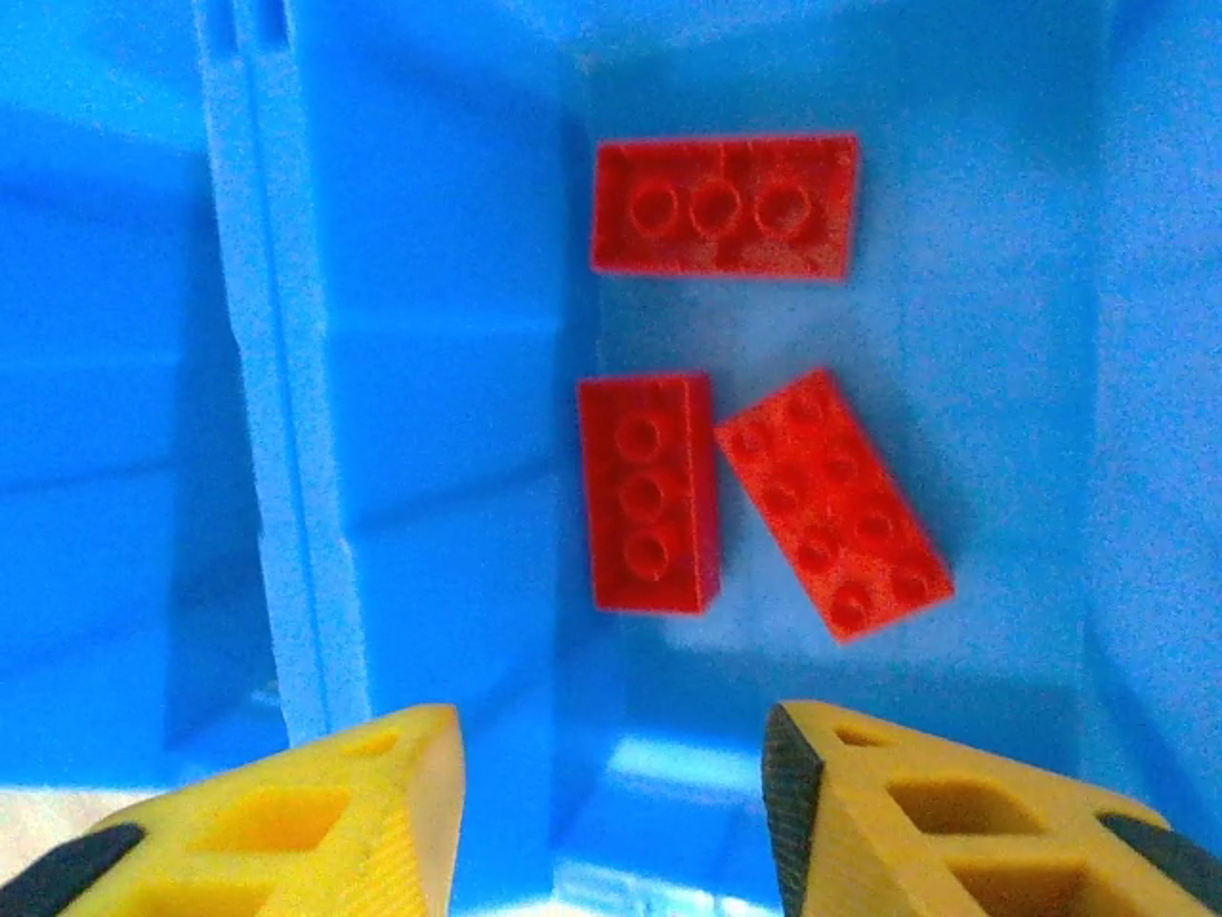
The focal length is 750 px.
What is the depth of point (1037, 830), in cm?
6.1
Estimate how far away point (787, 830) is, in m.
0.08
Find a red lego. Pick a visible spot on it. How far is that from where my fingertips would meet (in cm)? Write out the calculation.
Where the fingertips would meet: pixel (614, 744), depth ≈ 9.3 cm
Red lego: pixel (854, 543), depth ≈ 18.7 cm
Forward = object depth − fingertip depth = 18.7 − 9.3 = 9.4 cm
Right of the fingertips ≈ 6.2 cm
Down from the fingertips ≈ -1.5 cm
Total distance = √(forward² + right² + down²) = √(9.4² + 6.2² + (-1.5)²) = 11.4 cm
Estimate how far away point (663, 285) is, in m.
0.21
